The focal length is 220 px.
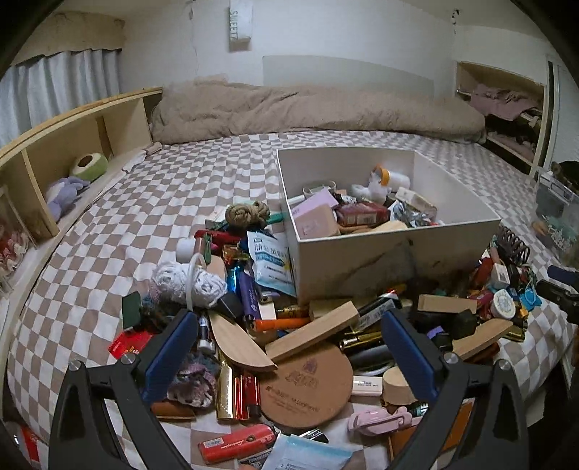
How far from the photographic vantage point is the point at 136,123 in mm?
740

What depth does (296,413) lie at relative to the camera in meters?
0.156

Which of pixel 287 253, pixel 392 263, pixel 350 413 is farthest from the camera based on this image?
pixel 287 253

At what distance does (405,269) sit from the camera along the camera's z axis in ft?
0.737

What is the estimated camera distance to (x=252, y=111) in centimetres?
87.1

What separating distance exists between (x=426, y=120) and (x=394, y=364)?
3.936ft

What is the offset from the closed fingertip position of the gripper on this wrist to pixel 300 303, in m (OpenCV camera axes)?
(0.015, 0.031, 0.123)

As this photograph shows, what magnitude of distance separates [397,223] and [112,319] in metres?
0.419

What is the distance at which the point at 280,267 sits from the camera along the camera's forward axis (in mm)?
285

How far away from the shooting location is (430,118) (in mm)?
847

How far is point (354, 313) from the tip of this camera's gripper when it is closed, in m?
0.093

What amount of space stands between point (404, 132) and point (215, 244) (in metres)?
1.106

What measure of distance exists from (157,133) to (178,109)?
0.482 feet

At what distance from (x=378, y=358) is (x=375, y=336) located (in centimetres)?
2.4

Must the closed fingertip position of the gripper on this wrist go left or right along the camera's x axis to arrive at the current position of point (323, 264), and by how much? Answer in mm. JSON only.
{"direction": "right", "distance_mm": 35}

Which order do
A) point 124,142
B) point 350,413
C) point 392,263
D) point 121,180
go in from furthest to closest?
point 124,142 > point 121,180 > point 392,263 > point 350,413

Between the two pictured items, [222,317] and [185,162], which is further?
[185,162]

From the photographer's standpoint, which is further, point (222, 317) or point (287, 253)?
point (287, 253)

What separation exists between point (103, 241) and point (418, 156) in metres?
0.688

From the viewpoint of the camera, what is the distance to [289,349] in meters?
0.195

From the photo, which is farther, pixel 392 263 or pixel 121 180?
pixel 121 180

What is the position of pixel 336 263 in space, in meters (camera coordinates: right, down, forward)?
(0.048, 0.015, 0.212)

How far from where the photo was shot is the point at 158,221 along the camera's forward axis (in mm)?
406

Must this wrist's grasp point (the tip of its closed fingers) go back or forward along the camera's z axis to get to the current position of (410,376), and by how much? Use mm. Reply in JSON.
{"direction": "back", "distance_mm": 60}

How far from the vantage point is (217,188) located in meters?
0.518

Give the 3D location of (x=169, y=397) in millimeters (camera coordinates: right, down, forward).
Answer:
(-105, 134, 145)

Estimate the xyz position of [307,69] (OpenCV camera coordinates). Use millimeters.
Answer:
(113, -1009, 958)
